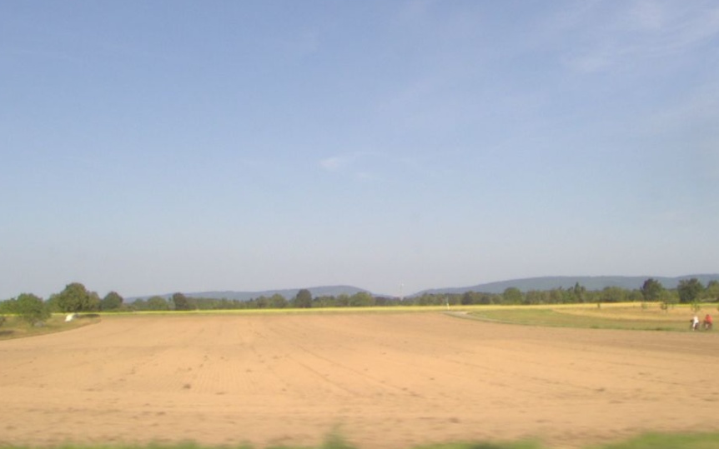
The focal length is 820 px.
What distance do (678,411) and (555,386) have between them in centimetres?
734

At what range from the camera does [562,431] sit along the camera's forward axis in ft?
39.7

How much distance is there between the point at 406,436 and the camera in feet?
40.1

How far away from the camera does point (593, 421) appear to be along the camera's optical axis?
13.7 metres

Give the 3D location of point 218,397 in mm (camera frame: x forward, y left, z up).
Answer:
(19896, 3507, -4143)

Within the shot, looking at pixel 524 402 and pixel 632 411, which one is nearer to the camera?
pixel 632 411

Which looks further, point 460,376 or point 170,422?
point 460,376

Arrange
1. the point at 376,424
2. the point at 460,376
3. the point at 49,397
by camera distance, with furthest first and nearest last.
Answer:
the point at 460,376 > the point at 49,397 > the point at 376,424

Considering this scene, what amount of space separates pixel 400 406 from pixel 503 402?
246 cm

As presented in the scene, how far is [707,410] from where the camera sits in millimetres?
15299

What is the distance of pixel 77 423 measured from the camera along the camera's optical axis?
14816 millimetres

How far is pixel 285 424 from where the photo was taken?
13456 millimetres

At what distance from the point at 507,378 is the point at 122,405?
40.5 ft

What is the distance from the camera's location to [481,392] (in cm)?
2069

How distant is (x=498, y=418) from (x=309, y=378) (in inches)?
529

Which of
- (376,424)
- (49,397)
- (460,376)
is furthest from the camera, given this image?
(460,376)

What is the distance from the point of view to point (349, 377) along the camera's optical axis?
88.4ft

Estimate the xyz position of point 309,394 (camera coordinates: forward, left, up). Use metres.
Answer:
(20.65, 1.28, -4.20)

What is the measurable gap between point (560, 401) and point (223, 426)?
8261 mm

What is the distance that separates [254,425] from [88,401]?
7.90 meters

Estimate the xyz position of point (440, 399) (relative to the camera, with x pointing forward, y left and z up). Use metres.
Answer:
(19.14, -1.93, -4.01)

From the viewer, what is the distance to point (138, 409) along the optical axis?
57.9 feet
